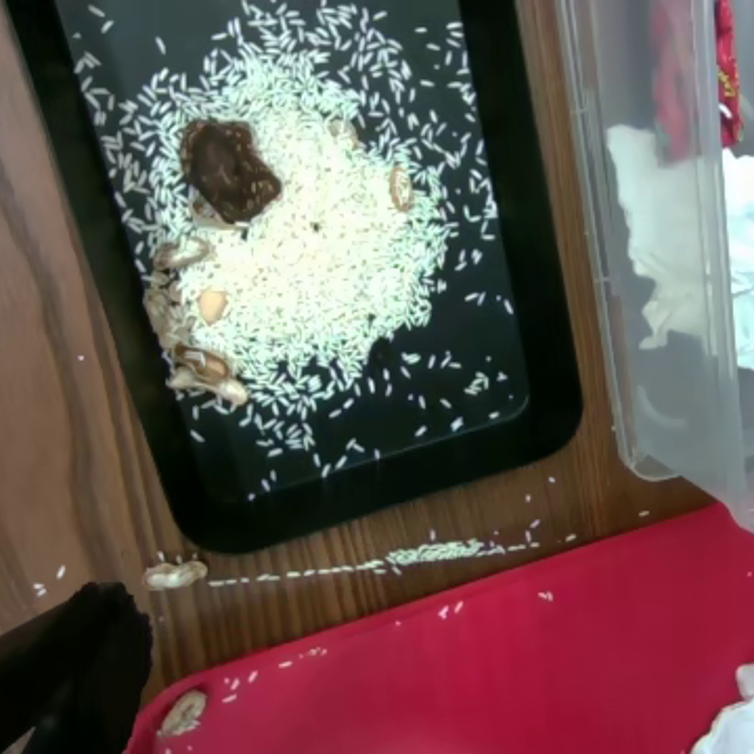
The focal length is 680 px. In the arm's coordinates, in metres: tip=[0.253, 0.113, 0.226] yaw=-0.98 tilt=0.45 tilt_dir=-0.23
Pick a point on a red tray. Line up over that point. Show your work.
Red tray: pixel (570, 656)
Spot straight below the gripper: (303, 373)
Error right in the picture: about 0.146 m
Error up in the picture: about -0.172 m
Picture right, in the arm's axes = (cos(yaw), sin(yaw)) = (cos(-0.98), sin(-0.98)) = (0.557, -0.830)
Picture up, in the arm's axes = (-sin(yaw), cos(yaw)) = (0.830, 0.557)
Move = error right * picture right + error up * picture up = 0.146 * (0.557, -0.830) + (-0.172) * (0.830, 0.557) = (-0.061, -0.217) m
New position = tip + move = (0.253, 0.113) + (-0.061, -0.217) = (0.192, -0.104) m
Length of the move = sqrt((-0.061)^2 + (-0.217)^2) = 0.225 m
Already lined up (within 0.02 m)? 0.225 >= 0.02, so no
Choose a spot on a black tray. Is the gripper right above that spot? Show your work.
Black tray: pixel (235, 516)
Spot straight below the gripper: (303, 373)
Error right in the picture: about -0.032 m
Error up in the picture: about -0.066 m
Picture right, in the arm's axes = (cos(yaw), sin(yaw)) = (cos(-0.98), sin(-0.98)) = (0.557, -0.830)
Picture up, in the arm's axes = (-sin(yaw), cos(yaw)) = (0.830, 0.557)
Move = error right * picture right + error up * picture up = -0.032 * (0.557, -0.830) + (-0.066) * (0.830, 0.557) = (-0.073, -0.010) m
New position = tip + move = (0.253, 0.113) + (-0.073, -0.010) = (0.180, 0.103) m
Length of the move = sqrt((-0.073)^2 + (-0.010)^2) = 0.074 m
Lined up (within 0.02 m)? 0.074 >= 0.02, so no
